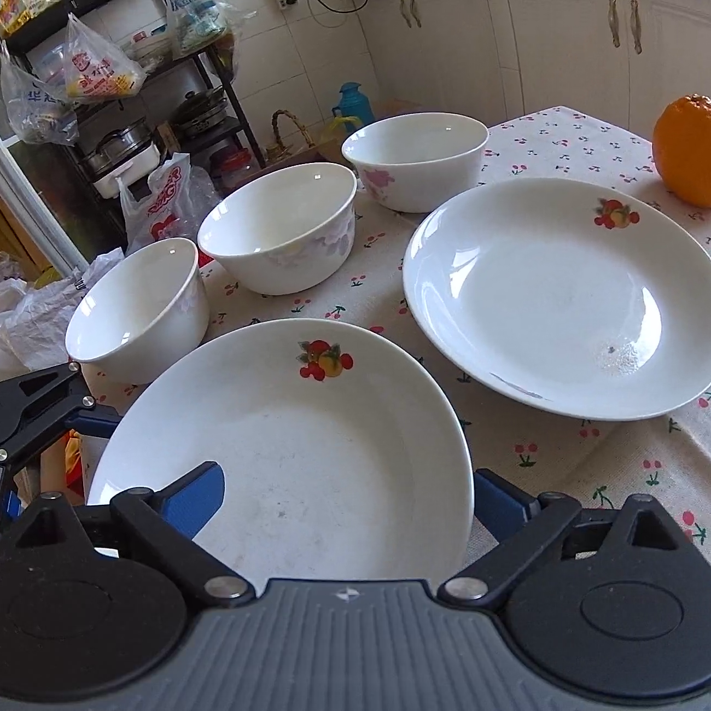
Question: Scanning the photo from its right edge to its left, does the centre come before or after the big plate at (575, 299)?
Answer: after

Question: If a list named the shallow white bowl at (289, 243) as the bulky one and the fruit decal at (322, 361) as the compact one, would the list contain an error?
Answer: no

